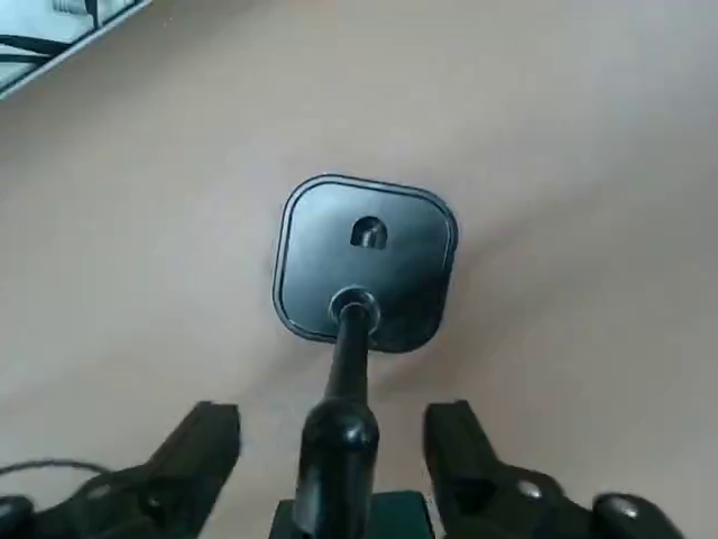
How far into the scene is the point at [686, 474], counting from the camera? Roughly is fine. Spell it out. Fourteen inches.
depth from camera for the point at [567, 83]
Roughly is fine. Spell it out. Twelve inches.
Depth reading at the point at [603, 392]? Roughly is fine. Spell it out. Thirteen inches.
